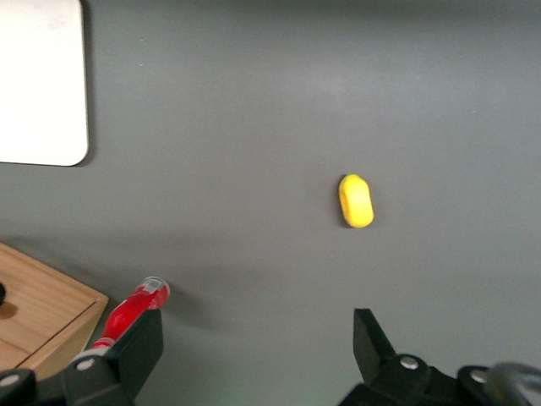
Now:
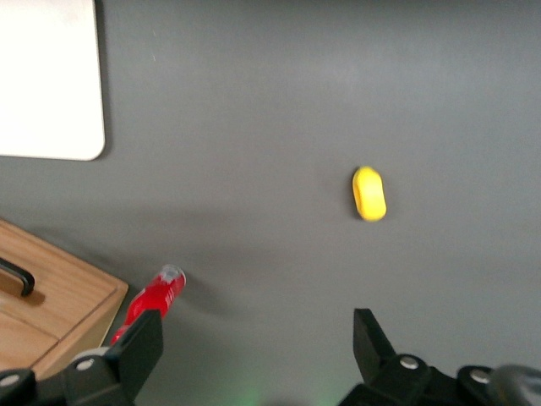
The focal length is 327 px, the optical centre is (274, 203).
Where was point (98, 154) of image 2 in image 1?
[80, 160]
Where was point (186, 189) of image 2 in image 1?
[171, 196]
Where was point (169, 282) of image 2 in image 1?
[152, 293]
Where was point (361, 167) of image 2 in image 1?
[348, 174]
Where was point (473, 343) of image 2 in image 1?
[462, 353]
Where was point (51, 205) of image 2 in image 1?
[28, 213]
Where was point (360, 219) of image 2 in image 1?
[347, 227]
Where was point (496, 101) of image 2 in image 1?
[476, 111]
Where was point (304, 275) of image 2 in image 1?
[292, 285]
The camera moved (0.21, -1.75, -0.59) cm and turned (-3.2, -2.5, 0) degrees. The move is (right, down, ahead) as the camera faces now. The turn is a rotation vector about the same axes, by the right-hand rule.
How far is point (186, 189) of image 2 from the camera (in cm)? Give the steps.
Same point in image 1: (171, 196)
Lens distortion: small
Without the rotation = (171, 196) rotated by (3.2, 2.5, 0) degrees = (186, 178)
Parallax in y = 178 − 189 = -11 px
Pixels from centre = 178 − 203 = -25 px
Depth = (focal length × move down − pixels from centre × move ahead) / parallax = (327 × (-1.75) − (-25) × (-0.59)) / (-11) = (-572.25 − 14.75) / (-11) = -587 / (-11) = 53.4 cm
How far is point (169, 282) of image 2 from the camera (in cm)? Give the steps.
Same point in image 1: (152, 293)
Lens distortion: small
Without the rotation = (152, 293) rotated by (3.2, 2.5, 0) degrees = (170, 272)
Parallax in y = 272 − 282 = -10 px
Pixels from centre = 272 − 203 = 69 px
Depth = (focal length × move down − pixels from centre × move ahead) / parallax = (327 × (-1.75) − 69 × (-0.59)) / (-10) = (-572.25 − (-40.71)) / (-10) = -531.54 / (-10) = 53.2 cm
